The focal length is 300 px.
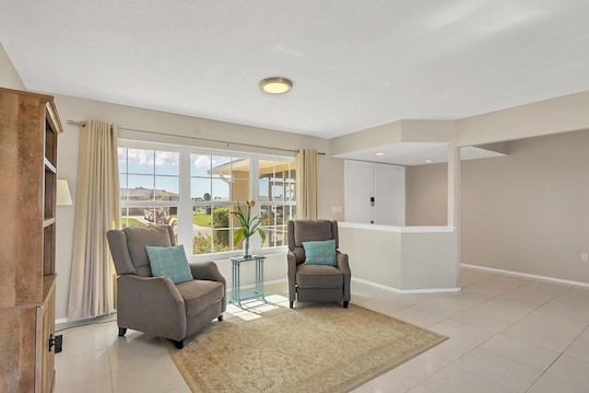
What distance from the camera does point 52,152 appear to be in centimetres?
203

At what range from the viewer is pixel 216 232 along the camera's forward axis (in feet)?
13.8

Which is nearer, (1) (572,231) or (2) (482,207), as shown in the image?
(1) (572,231)

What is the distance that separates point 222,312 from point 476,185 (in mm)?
5329

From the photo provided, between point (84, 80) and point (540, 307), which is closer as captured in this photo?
point (84, 80)

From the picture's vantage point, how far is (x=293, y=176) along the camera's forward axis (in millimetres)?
5085

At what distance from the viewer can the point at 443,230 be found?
4304 millimetres

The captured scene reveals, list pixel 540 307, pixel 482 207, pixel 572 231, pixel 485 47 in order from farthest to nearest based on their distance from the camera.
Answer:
1. pixel 482 207
2. pixel 572 231
3. pixel 540 307
4. pixel 485 47

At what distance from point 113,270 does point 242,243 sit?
5.73ft

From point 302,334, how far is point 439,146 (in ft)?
11.0

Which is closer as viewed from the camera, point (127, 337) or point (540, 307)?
point (127, 337)

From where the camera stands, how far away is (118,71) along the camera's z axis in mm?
2591

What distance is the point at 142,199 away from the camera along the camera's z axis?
3617 mm

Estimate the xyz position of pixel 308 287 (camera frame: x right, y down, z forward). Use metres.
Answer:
(0.16, 1.08, 3.52)

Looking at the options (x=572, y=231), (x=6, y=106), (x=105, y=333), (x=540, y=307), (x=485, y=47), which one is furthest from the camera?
(x=572, y=231)

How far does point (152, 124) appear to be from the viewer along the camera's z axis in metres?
3.62

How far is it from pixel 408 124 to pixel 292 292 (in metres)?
2.79

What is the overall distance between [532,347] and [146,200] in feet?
13.8

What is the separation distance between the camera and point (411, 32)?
2.11m

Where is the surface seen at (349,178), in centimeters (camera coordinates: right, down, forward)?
(101, -32, 570)

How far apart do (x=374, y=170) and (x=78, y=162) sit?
504 cm

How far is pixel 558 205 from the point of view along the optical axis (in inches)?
195

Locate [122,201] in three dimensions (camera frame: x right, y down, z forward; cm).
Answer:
(-207, 7, 348)
